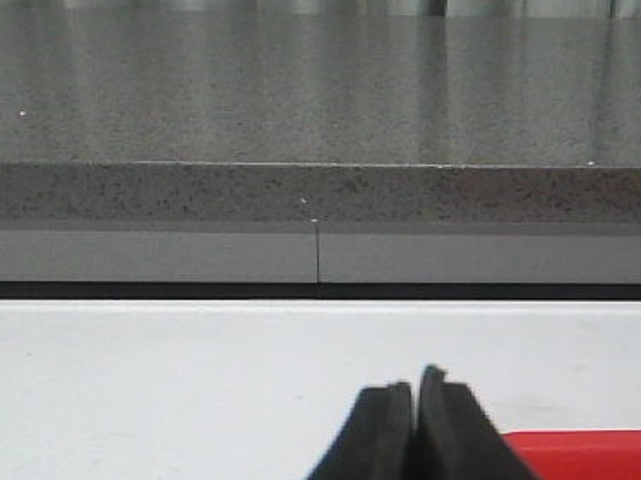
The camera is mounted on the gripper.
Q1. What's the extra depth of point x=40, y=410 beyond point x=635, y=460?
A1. 10.6 cm

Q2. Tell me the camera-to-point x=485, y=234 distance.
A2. 55.0 cm

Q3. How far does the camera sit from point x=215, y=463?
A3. 41.8 cm

